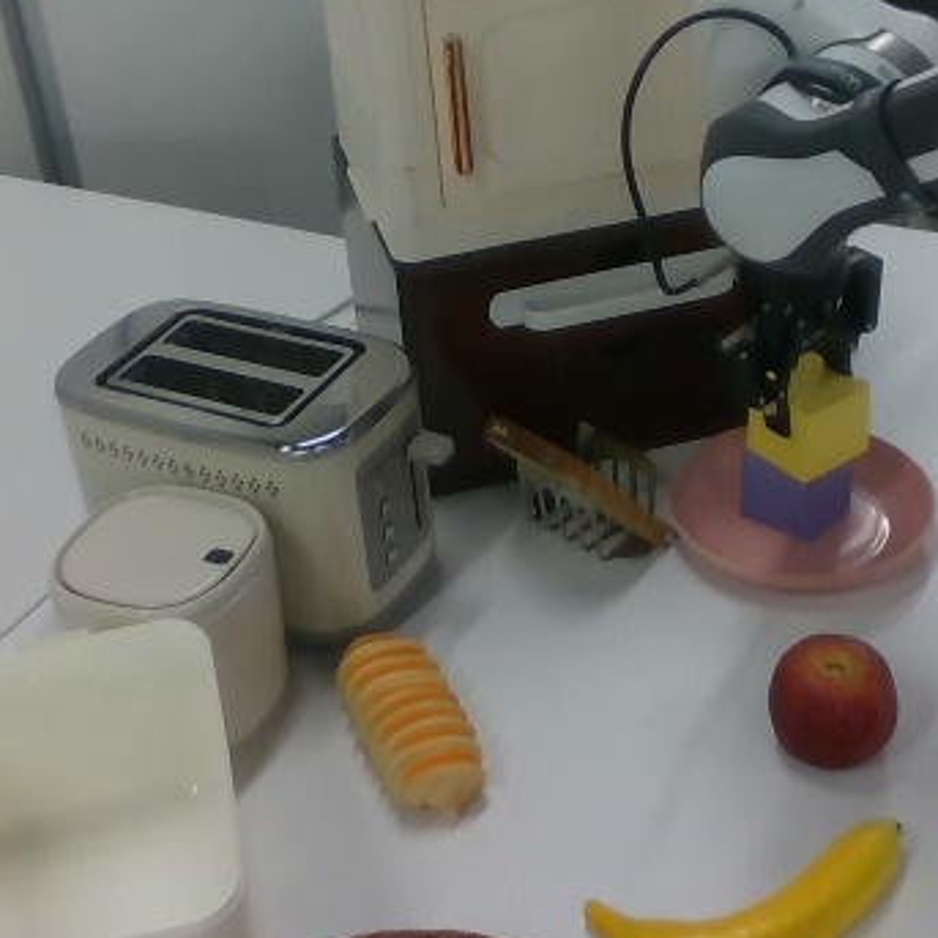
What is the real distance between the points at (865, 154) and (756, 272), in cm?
25.6
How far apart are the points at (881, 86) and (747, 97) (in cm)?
10.1
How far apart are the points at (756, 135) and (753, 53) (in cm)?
10.2
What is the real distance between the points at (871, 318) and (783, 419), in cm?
9.5
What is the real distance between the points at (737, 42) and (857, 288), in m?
0.263
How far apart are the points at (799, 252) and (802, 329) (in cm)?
22.0
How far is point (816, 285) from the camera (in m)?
1.094
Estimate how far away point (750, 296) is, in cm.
112.1
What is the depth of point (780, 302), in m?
1.105
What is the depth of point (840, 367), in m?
1.201
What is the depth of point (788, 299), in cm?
110.1
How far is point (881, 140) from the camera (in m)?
0.838
